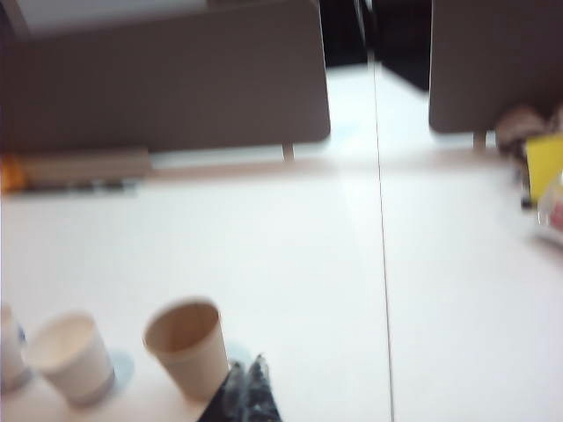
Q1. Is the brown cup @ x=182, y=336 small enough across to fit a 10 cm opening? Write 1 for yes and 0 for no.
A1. 1

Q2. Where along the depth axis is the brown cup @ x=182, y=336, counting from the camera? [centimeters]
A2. 43.7 cm

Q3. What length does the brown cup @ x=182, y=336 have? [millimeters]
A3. 96 mm

